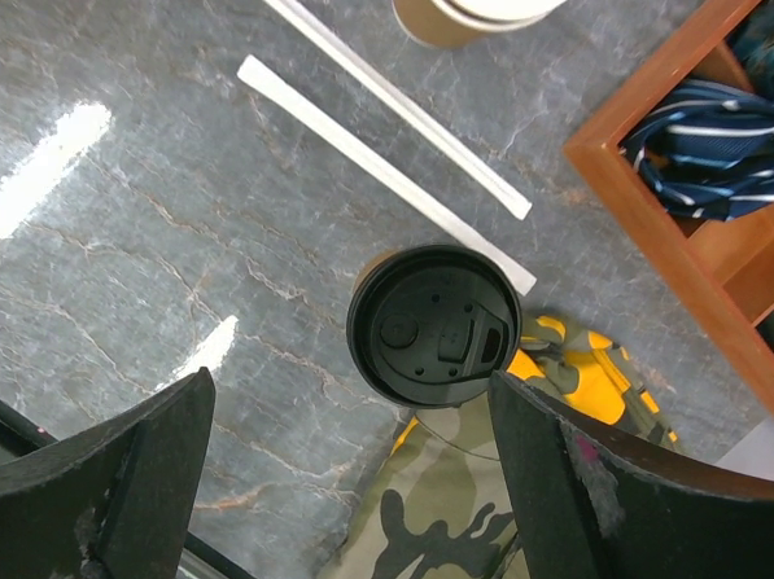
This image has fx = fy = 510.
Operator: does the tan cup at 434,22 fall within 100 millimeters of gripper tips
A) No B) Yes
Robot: A
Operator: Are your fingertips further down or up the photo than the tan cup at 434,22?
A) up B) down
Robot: B
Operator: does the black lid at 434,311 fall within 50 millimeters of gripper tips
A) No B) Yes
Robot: A
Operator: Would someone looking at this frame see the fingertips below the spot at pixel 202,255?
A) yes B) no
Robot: A
